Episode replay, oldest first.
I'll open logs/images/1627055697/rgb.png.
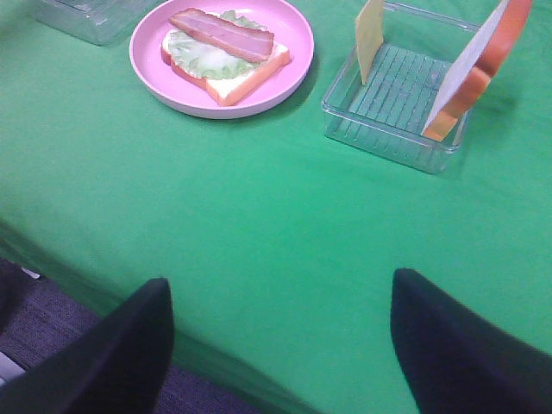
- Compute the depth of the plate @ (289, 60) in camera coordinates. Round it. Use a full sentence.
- Along the camera's viewing axis, the plate @ (289, 60) is 51 centimeters out.
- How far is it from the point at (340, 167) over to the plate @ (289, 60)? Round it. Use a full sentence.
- The direct distance between the point at (340, 167) and the plate @ (289, 60) works out to 16 centimeters.
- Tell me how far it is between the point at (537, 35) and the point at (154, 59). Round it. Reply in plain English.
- Straight-line distance, the point at (537, 35) to the point at (154, 59): 48 centimeters.
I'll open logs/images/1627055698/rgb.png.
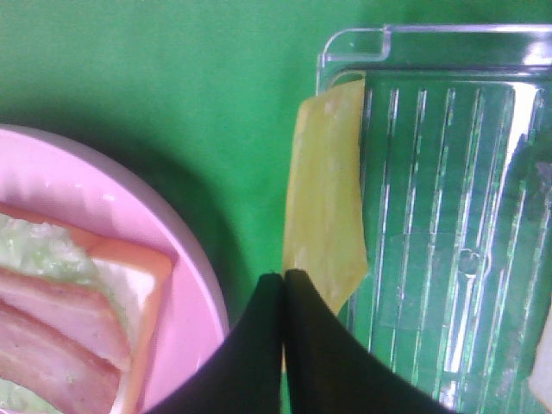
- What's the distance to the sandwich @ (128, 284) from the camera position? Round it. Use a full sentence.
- In camera coordinates, the sandwich @ (128, 284) has a depth of 20 centimeters.
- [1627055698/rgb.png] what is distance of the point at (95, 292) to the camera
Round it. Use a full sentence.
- Measured from the camera, the point at (95, 292) is 19 centimeters away.
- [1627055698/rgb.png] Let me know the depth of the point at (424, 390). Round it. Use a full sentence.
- The depth at the point at (424, 390) is 22 centimeters.
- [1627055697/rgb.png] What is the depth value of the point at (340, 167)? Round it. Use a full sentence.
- In camera coordinates, the point at (340, 167) has a depth of 43 centimeters.
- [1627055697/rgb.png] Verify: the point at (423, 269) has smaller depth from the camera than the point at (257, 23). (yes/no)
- yes
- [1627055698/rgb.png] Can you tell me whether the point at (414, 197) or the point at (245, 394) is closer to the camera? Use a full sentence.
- Out of the point at (414, 197) and the point at (245, 394), closest to the camera is the point at (245, 394).
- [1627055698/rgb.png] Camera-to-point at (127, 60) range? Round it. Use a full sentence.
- The distance between the lens and the point at (127, 60) is 20 centimeters.
